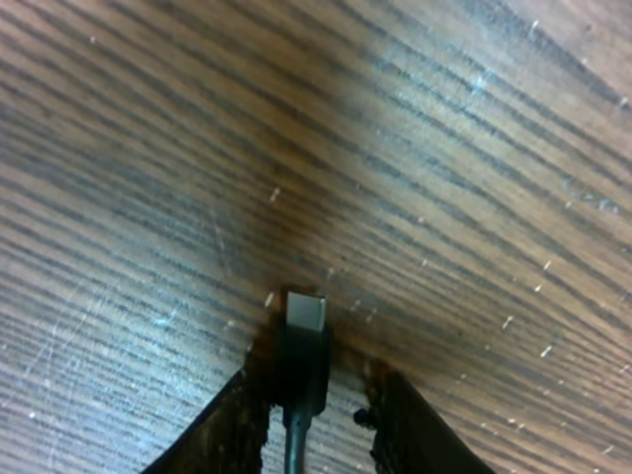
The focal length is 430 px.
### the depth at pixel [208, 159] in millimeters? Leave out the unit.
85

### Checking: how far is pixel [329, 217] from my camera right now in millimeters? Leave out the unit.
88

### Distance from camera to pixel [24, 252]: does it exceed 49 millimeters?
yes

